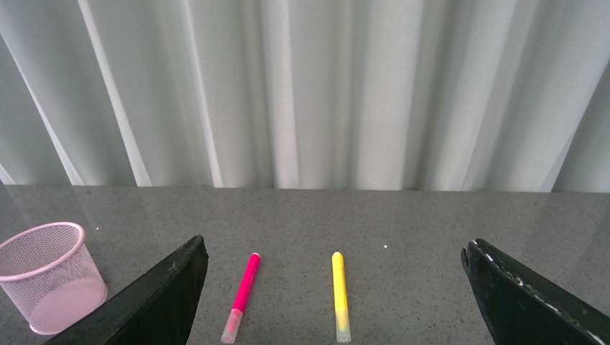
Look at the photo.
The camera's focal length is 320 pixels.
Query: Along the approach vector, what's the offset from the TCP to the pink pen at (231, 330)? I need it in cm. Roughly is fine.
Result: 15 centimeters.
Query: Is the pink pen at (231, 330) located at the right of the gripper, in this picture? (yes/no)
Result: No.
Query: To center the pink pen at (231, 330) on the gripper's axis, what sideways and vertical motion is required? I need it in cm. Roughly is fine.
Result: Left 9 centimeters and down 27 centimeters.
